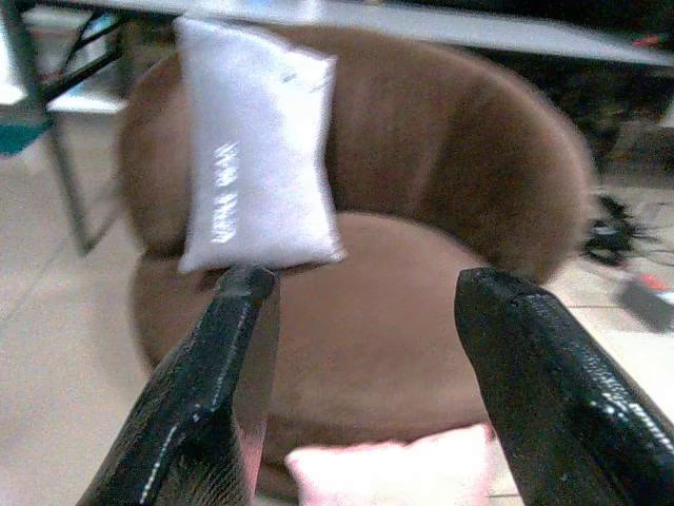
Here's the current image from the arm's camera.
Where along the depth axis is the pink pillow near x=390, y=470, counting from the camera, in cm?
Its depth is about 50.7 centimeters.
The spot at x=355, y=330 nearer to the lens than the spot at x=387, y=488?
Nope
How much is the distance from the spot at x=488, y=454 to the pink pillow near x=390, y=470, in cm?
roughly 13.9 centimeters
